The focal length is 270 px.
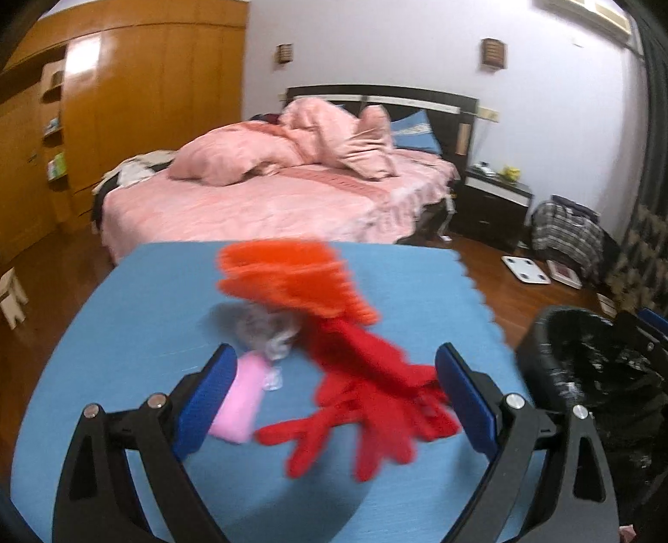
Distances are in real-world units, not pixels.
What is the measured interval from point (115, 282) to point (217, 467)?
1.129 feet

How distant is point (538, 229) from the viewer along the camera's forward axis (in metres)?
1.47

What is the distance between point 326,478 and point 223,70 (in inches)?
149.79

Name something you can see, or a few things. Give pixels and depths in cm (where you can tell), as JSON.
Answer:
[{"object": "blue mat", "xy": [142, 322], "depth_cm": 26.1}, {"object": "black-lined trash bin", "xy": [593, 373]}, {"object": "red glove", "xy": [370, 399], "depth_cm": 18.7}]

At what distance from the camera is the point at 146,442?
4.4cm

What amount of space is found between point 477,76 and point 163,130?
314.8cm

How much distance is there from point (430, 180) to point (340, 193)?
739mm

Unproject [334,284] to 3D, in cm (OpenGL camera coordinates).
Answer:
(0.0, -0.9, -18.2)

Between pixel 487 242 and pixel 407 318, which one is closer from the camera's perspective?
pixel 407 318

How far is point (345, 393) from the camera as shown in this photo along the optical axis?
0.20 meters

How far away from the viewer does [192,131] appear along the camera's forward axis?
8.366 feet

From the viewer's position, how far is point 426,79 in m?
1.69

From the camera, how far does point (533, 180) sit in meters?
1.55

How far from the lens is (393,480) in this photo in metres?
0.15

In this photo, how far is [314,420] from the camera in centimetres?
17.3

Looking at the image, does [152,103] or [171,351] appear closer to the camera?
[171,351]

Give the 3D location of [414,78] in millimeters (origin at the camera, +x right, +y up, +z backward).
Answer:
(674, 1651, -1744)

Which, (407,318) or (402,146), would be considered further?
(402,146)
